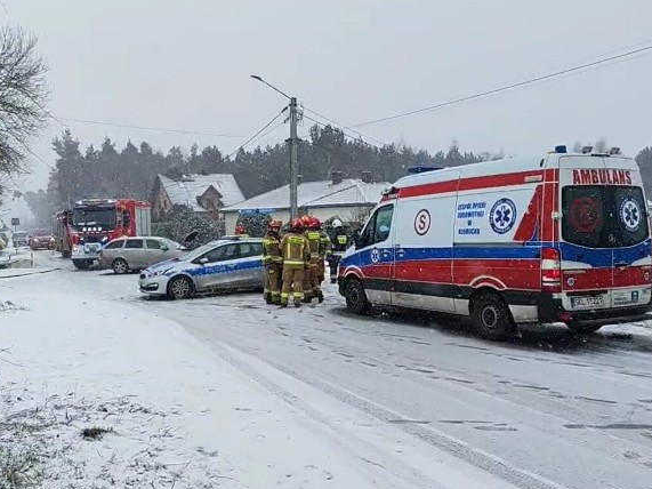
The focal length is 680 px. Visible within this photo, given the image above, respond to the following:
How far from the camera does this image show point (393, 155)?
2897 inches

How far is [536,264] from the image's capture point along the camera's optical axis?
9165 millimetres

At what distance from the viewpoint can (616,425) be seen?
5.86m

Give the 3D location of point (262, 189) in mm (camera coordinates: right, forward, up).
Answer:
(-7178, 75920, 6186)

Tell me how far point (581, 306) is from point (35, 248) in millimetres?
59988

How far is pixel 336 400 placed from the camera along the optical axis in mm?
6677

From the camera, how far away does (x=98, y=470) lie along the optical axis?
427cm

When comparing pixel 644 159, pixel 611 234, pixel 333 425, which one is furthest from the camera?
pixel 644 159

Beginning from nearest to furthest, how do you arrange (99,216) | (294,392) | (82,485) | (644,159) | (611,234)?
(82,485)
(294,392)
(611,234)
(99,216)
(644,159)

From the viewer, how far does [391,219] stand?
12.1 metres

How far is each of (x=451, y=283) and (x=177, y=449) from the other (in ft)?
21.6

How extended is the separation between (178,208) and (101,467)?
42509mm

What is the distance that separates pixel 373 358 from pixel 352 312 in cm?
459

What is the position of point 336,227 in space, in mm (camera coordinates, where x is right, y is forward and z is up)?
(281, 19211, 465)

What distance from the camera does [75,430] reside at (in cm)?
509

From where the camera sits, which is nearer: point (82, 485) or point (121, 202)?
point (82, 485)

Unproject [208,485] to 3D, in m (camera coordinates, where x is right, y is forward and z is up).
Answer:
(-0.73, 4.17, -1.49)

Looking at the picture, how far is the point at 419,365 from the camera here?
8428mm

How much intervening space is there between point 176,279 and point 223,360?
837 cm

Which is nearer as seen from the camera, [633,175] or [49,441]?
[49,441]

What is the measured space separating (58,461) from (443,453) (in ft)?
9.06

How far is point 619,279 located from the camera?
940 cm

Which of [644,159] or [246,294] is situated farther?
[644,159]
